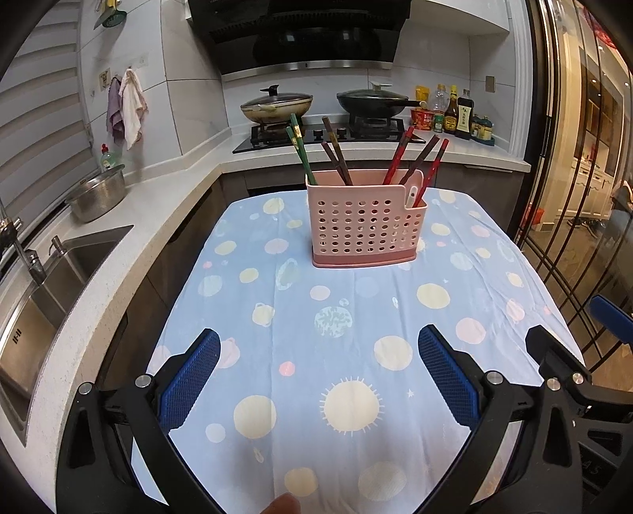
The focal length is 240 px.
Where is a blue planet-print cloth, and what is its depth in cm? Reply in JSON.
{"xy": [319, 402], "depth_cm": 23.5}
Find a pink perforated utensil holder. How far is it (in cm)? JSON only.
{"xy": [361, 223], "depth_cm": 35.1}
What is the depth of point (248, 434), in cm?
20.5
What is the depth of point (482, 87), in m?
0.88
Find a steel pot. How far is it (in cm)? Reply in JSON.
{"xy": [275, 108], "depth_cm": 80.8}
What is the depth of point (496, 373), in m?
0.06
